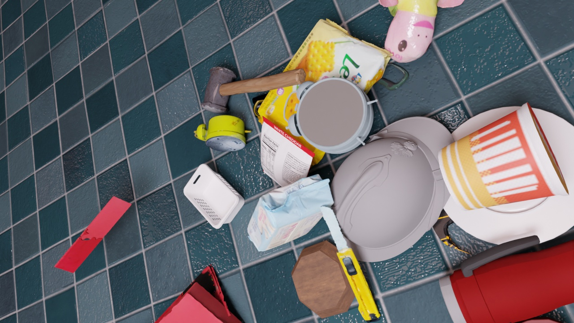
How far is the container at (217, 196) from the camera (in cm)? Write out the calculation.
Edge pixels: (191, 175), (234, 218)
Real size ≈ 12.4 cm
Size in pixels = sqrt((234 - 191)^2 + (218 - 175)^2) = 61 px
Focal length ≈ 410 px
Depth = focal length * real size / size in pixels = 410 * 12.4 / 61 = 83.3 cm
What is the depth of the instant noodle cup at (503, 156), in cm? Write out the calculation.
Edge pixels: (452, 197), (551, 147)
Real size ≈ 14.8 cm
Size in pixels = sqrt((551 - 452)^2 + (197 - 147)^2) = 111 px
Depth = focal length * real size / size in pixels = 410 * 14.8 / 111 = 54.7 cm
